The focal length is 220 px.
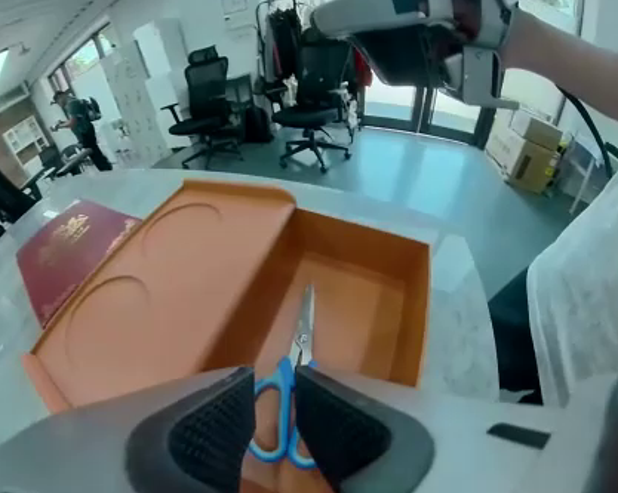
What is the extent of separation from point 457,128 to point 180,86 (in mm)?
3365

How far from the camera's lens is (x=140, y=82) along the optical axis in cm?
208.1

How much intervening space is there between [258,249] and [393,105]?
3.003m

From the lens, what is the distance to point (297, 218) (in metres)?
0.217

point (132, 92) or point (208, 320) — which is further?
point (132, 92)

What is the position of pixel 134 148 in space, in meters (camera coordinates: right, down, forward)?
(-2.917, -1.744, 2.965)

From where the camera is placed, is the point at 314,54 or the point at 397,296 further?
the point at 314,54

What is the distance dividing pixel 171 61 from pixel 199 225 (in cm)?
319.2

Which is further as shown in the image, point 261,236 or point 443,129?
point 443,129

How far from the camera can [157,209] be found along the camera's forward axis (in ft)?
0.665

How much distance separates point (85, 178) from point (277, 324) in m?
0.820

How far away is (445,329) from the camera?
7.62 inches

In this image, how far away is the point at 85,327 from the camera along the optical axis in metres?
0.112

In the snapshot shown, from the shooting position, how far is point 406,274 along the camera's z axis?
0.710ft

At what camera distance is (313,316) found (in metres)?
0.194

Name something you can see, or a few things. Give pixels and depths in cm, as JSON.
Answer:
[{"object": "orange container", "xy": [414, 313], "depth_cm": 16.8}, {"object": "scissors", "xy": [298, 332], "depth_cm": 18.1}]

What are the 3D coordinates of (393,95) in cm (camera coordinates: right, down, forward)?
(103.0, -175.9, 233.9)

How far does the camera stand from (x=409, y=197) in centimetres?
162.8
